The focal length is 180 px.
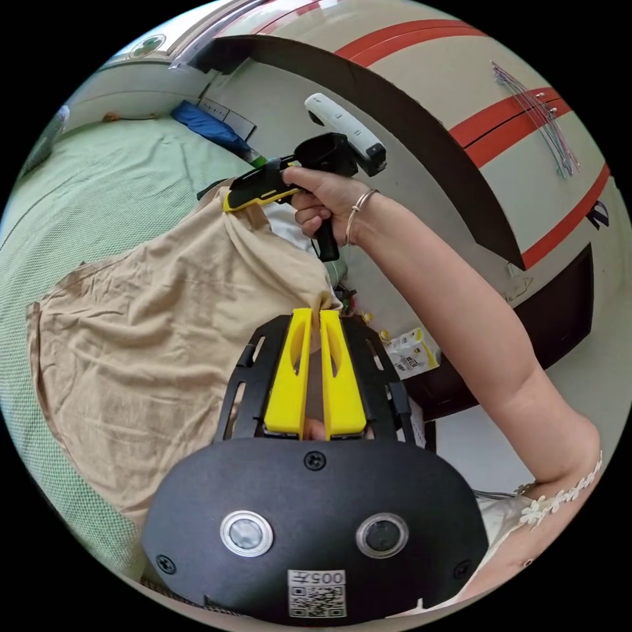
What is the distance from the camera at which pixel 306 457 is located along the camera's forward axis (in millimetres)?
47

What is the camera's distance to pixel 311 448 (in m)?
0.049

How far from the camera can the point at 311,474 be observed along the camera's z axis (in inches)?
1.69

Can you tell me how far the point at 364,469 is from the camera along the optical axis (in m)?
0.044

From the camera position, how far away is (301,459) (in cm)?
4.6

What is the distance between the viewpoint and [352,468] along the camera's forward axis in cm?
4.4

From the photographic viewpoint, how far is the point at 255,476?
0.134ft

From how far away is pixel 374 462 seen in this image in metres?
0.045

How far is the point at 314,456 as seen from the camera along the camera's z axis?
48 millimetres
